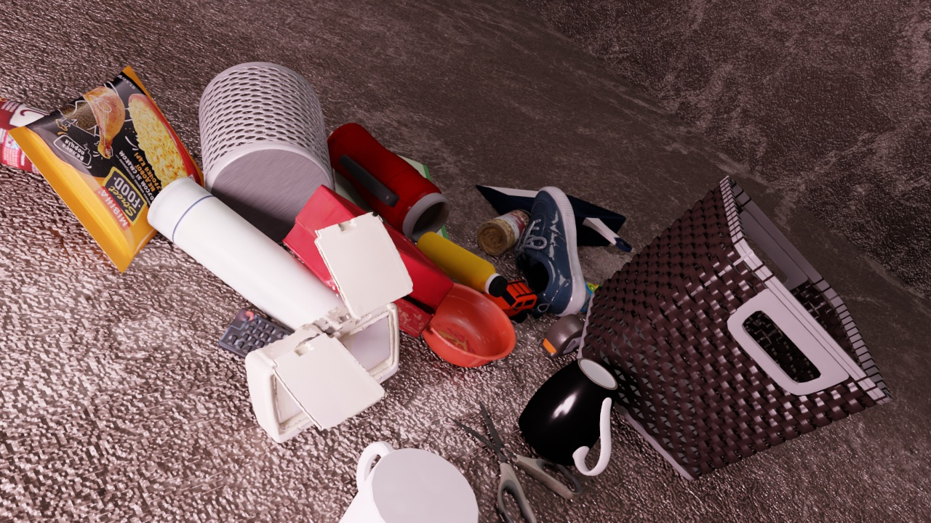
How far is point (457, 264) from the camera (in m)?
0.875
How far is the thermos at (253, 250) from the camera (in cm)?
70.6
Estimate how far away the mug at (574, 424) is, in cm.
72.7
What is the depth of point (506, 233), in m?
1.043
